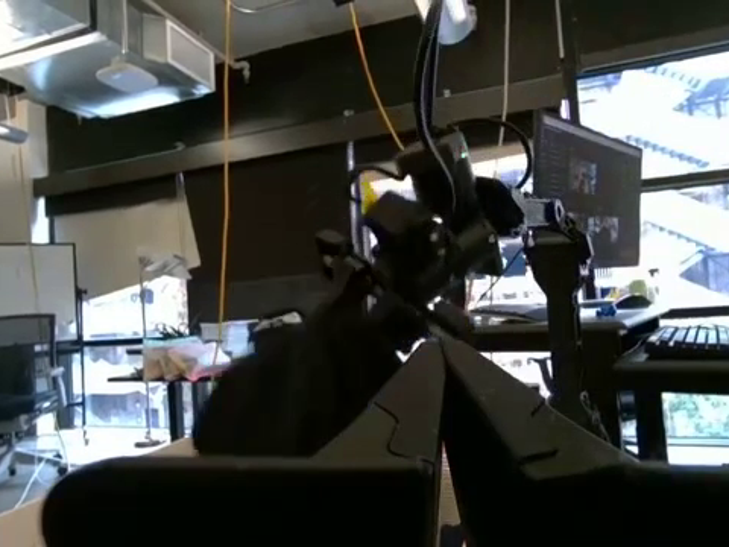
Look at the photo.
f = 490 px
How far does the camera sit from the surface at (404, 32)? 3.28m
How far does the camera sit from the surface at (325, 122)? 3.43m
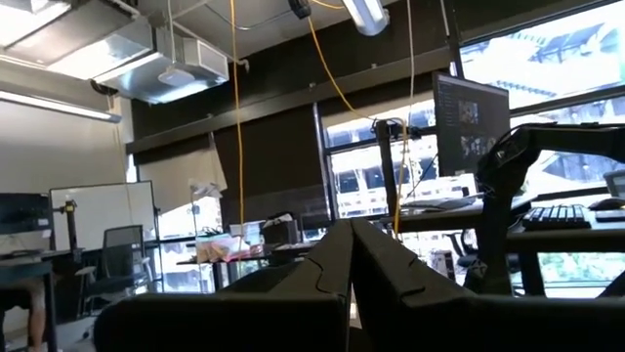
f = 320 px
How far does the camera sit from the surface at (415, 265)? 0.07m
How far does the camera sit from the surface at (339, 241)? 0.08m
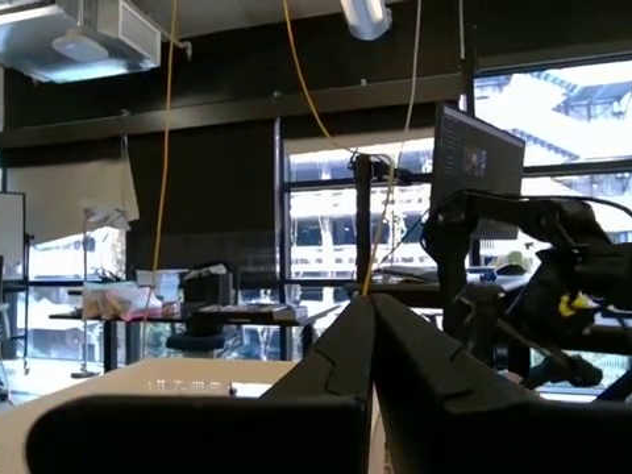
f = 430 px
How far does the camera sit from the surface at (141, 137)? 3.61m
How far does the camera sit from the surface at (153, 128)? 3.56m
